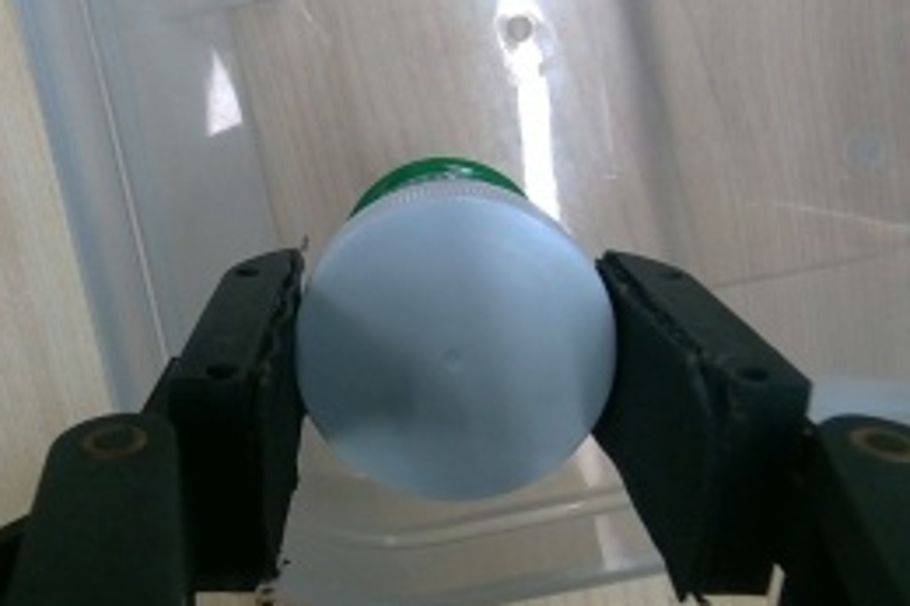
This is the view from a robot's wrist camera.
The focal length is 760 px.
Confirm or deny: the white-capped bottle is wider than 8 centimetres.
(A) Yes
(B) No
B
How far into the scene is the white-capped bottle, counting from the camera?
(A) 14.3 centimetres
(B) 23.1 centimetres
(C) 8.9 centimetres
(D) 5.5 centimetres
C
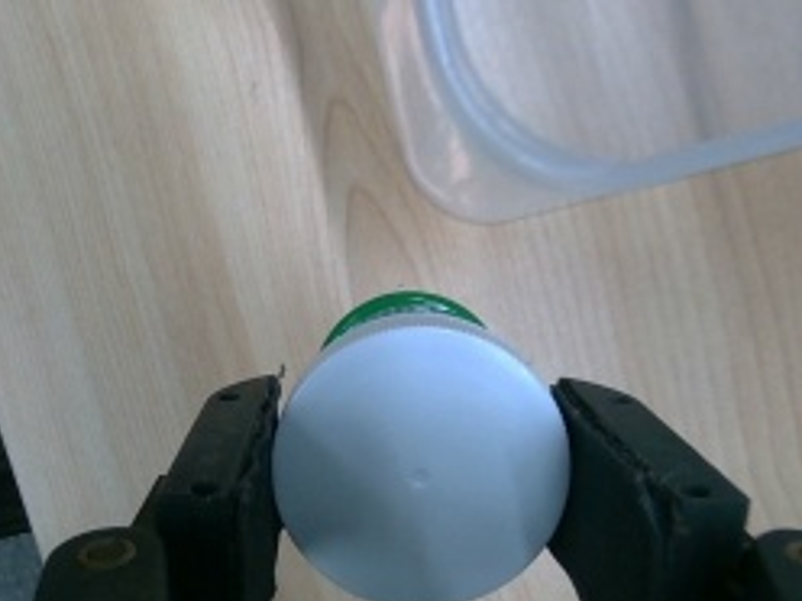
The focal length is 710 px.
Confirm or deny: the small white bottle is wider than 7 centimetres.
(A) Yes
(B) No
B
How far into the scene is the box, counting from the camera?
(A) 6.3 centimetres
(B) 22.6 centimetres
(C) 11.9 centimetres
B
